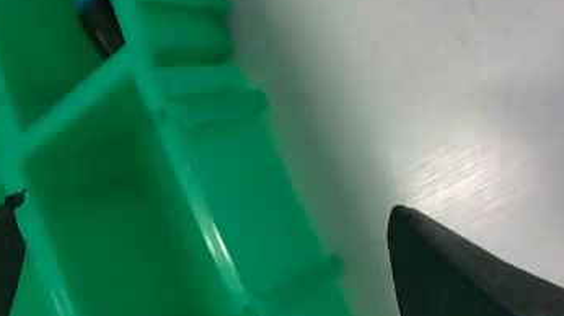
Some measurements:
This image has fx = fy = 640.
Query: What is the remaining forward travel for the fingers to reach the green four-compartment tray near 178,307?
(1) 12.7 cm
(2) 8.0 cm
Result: 2
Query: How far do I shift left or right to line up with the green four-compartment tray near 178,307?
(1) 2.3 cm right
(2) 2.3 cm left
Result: 2
